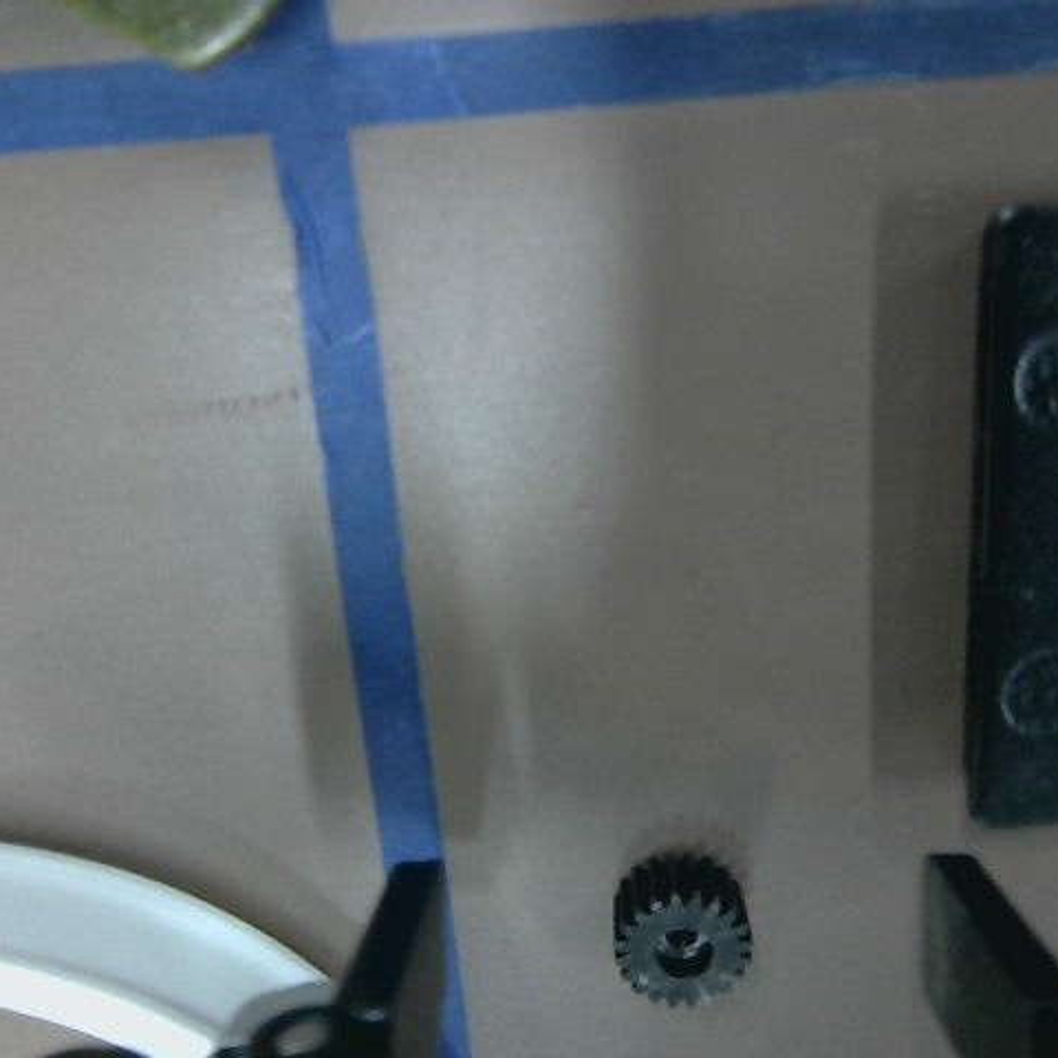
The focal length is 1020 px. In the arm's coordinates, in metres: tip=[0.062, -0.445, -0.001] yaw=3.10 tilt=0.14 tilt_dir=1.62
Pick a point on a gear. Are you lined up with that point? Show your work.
Gear: at (684, 946)
Where the gripper would land: (680, 899)
Error right in the image ≈ 0.001 m
Error up in the image ≈ -0.008 m
Image right, in the arm's axes = (cos(yaw), sin(yaw)) = (cos(3.10), sin(3.10)) = (-0.999, 0.042)
Image up, in the arm's axes = (-sin(yaw), cos(yaw)) = (-0.042, -0.999)
Move = error right × image right + error up × image up = 0.001 × (-0.999, 0.042) + (-0.008) × (-0.042, -0.999) = (-0.001, 0.008) m
Goal = tip + move = (0.062, -0.445) + (-0.001, 0.008) = (0.061, -0.437) m
Distance to move = √((-0.001)² + 0.008²) = 0.008 m
Lined up (within 0.02 m)? 0.008 < 0.02, so yes
